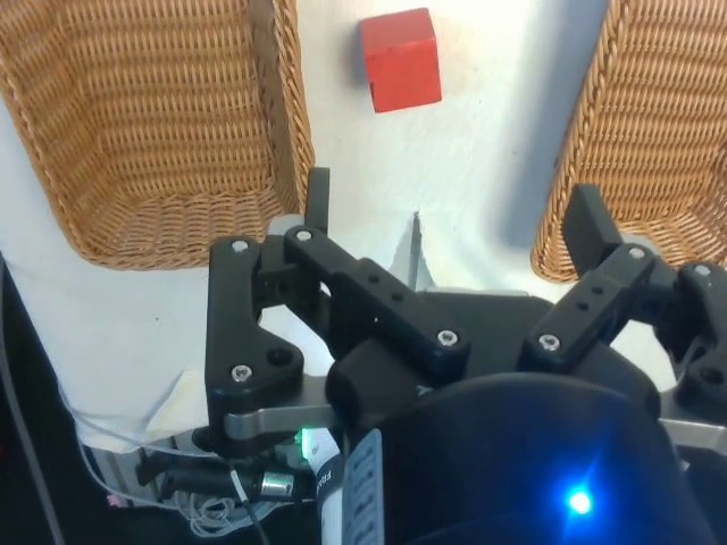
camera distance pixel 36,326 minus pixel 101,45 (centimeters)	21.1
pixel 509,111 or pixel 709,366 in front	pixel 709,366
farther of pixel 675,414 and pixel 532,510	pixel 675,414
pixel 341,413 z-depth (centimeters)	14.0
